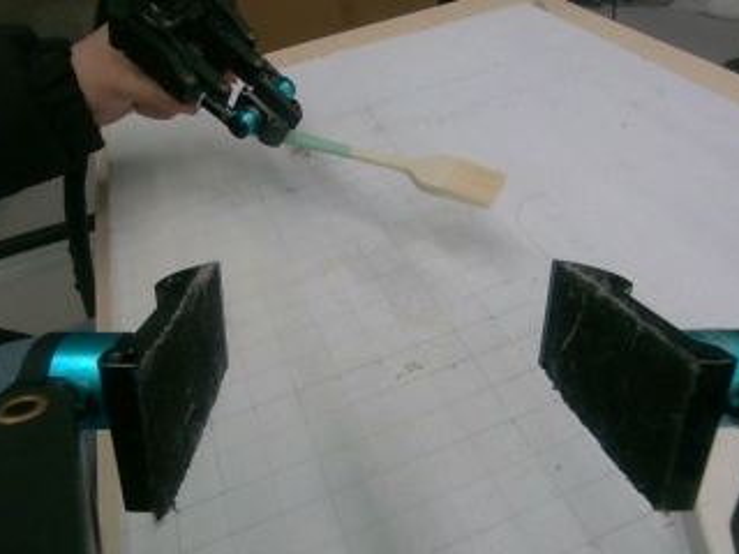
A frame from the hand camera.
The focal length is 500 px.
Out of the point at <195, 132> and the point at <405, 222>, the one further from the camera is the point at <195, 132>.
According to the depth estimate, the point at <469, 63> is 52 centimetres from the camera.
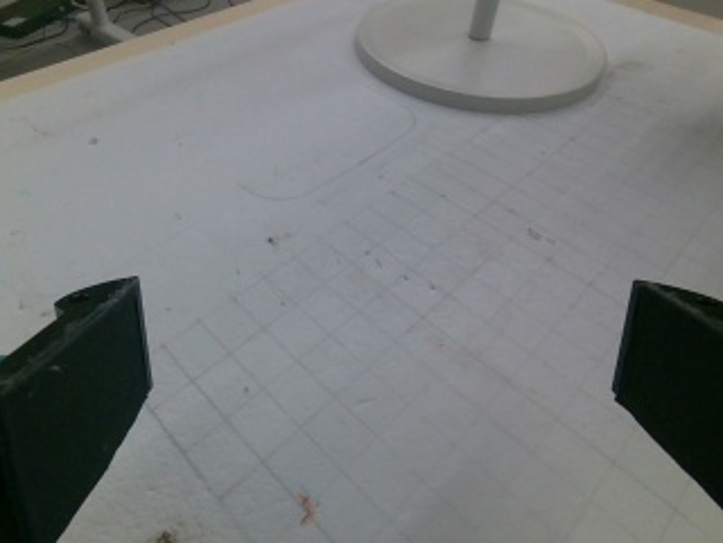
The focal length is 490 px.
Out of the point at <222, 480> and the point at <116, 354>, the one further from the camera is the point at <222, 480>.
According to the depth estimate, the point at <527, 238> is 28 centimetres from the camera.
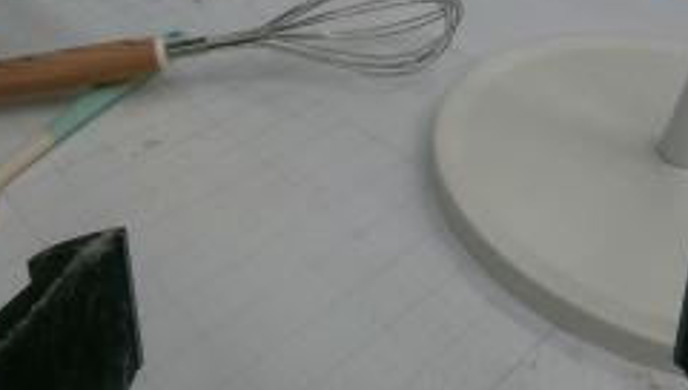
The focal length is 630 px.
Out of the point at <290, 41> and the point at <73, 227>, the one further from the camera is the point at <290, 41>.
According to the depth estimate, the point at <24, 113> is 31 centimetres from the camera.
